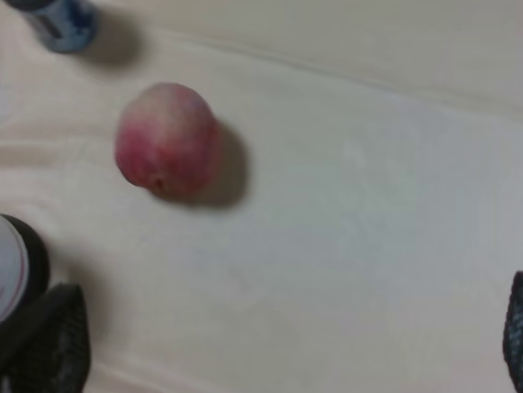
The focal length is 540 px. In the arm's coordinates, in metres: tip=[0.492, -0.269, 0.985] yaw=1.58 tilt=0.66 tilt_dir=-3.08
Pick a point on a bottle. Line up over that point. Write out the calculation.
Bottle: pixel (43, 2)
Spot straight below the gripper: (297, 324)
Error right in the picture ≈ -0.155 m
Error up in the picture ≈ 0.196 m
Picture right, in the arm's axes = (cos(yaw), sin(yaw)) = (cos(1.58), sin(1.58)) = (-0.009, 1.000)
Picture up, in the arm's axes = (-sin(yaw), cos(yaw)) = (-1.000, -0.009)
Move = error right × picture right + error up × picture up = -0.155 × (-0.009, 1.000) + 0.196 × (-1.000, -0.009) = (-0.195, -0.157) m
Target = tip + move = (0.492, -0.269) + (-0.195, -0.157) = (0.297, -0.426) m
Length of the move = √((-0.195)² + (-0.157)²) = 0.250 m
Lined up to begin with (within 0.02 m)? 0.250 ≥ 0.02, so no
